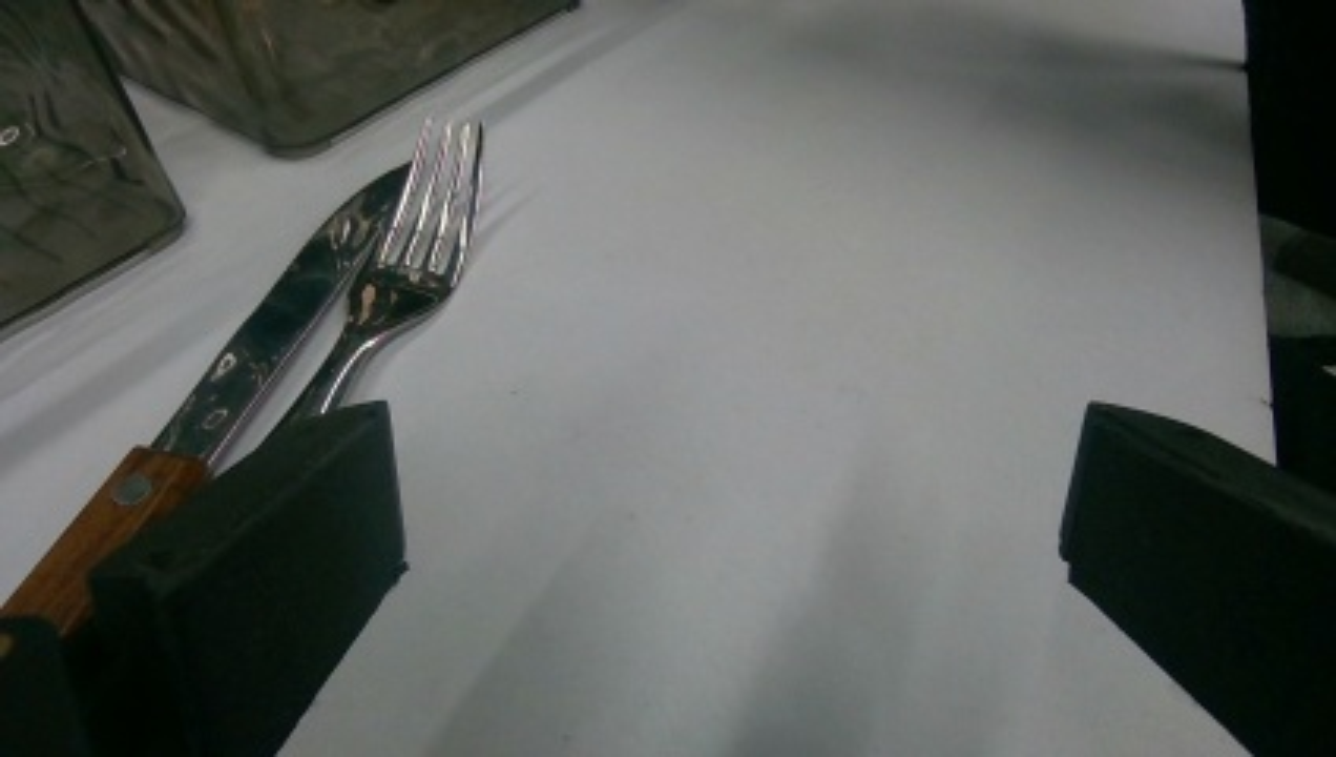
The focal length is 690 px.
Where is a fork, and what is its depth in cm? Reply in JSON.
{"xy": [404, 282], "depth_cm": 17.0}
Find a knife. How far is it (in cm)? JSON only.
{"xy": [159, 474], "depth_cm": 12.2}
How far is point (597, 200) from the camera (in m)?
0.203
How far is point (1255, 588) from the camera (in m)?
0.060
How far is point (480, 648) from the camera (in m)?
0.120
